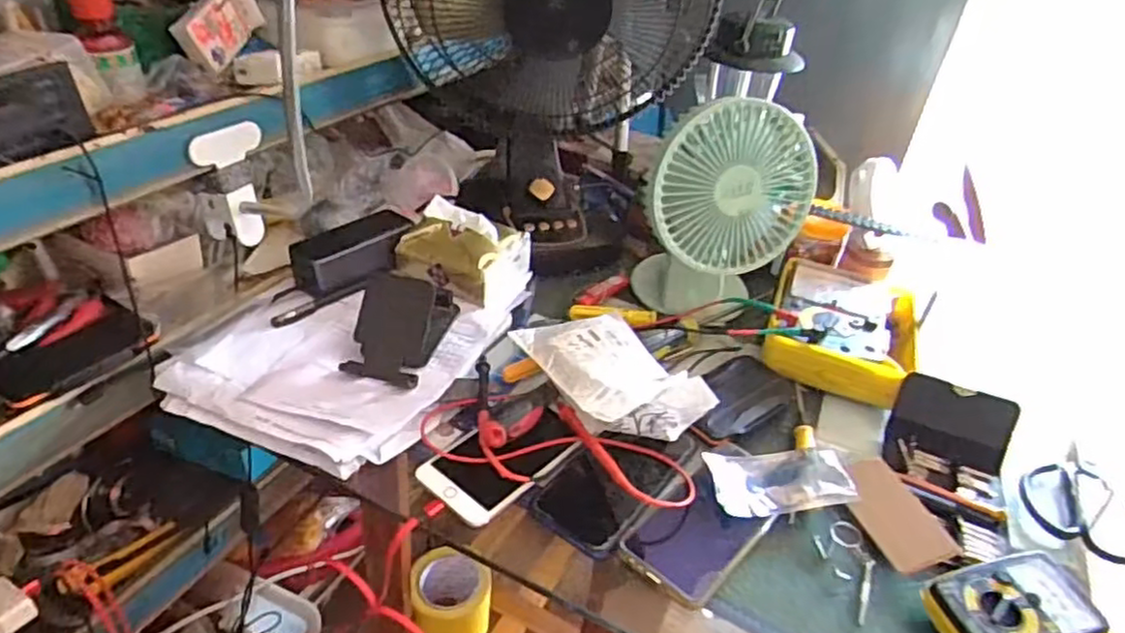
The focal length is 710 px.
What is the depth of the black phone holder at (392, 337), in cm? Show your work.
Endpoints: (418, 278), (385, 382)
Physical span ≈ 10.0 cm
Apparent span = √((418 - 385)² + (382 - 278)²) = 109 px
Distance from the camera = focal length × physical span / apparent span = 710 × 10.0 / 109 = 65.1 cm
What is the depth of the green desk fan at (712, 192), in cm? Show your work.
Endpoints: (726, 96), (726, 299)
Physical span ≈ 21.0 cm
Apparent span = 299 - 96 = 203 px
Distance from the camera = focal length × physical span / apparent span = 710 × 21.0 / 203 = 73.4 cm
